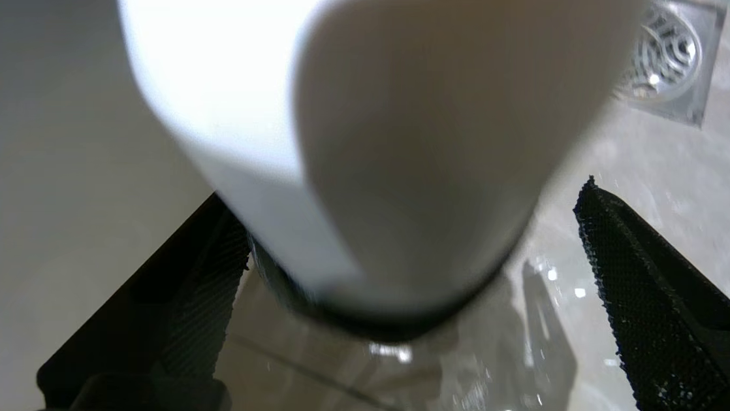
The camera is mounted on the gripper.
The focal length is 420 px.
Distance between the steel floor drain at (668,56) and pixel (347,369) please 12.4 in
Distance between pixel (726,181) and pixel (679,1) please 6.0 in
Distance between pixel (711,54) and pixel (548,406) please 10.9 in
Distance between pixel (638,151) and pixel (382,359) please 8.5 in
